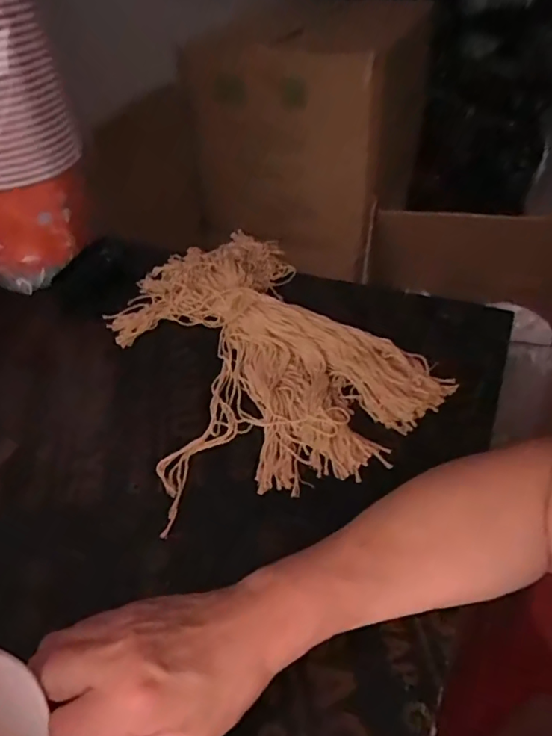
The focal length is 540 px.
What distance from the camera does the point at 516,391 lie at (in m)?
0.75

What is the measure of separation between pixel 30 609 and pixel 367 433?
0.945ft

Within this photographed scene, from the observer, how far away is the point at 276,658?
285 millimetres

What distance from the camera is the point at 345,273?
183.6cm

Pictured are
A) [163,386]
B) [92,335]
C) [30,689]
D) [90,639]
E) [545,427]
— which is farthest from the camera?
[545,427]

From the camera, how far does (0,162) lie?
0.56 meters

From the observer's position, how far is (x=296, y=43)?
0.92 metres

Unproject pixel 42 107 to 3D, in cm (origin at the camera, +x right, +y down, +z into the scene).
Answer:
(-23.7, -26.4, 54.5)

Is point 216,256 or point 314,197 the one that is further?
point 314,197

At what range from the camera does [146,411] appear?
0.49 metres

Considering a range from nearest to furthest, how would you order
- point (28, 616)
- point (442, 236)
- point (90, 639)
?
1. point (90, 639)
2. point (28, 616)
3. point (442, 236)

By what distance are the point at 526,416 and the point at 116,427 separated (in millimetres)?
582

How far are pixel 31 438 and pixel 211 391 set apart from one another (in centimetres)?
16.5

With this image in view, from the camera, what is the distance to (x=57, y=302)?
654 millimetres

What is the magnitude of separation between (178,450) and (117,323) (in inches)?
8.20

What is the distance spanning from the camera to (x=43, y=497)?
41.5cm

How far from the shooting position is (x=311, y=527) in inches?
15.29

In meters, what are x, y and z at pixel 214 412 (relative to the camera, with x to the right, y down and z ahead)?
(-0.056, 0.040, 0.478)

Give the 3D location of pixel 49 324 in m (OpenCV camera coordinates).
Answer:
(-0.264, -0.050, 0.623)

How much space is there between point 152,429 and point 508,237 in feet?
3.20

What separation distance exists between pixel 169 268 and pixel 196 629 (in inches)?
18.74

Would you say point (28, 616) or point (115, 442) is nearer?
point (28, 616)

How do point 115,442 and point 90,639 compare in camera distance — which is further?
point 115,442
